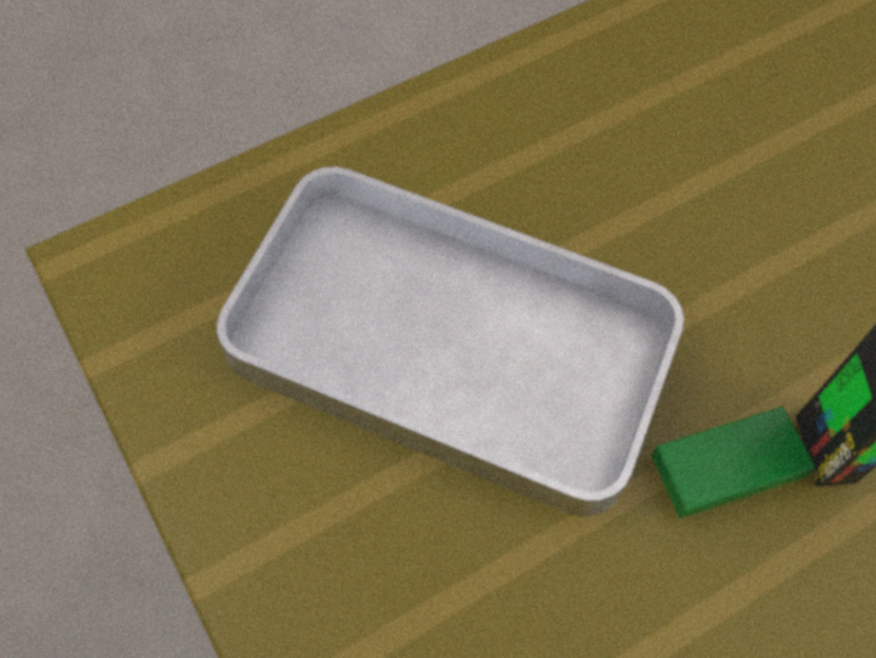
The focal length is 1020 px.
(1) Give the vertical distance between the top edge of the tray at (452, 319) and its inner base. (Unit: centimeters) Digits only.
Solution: 2
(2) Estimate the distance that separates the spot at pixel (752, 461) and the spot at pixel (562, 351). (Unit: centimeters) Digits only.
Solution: 10
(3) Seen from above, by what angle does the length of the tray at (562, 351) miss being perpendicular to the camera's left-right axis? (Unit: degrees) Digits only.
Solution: 70
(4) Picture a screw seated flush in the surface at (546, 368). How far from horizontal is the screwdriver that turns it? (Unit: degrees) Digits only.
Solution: 90
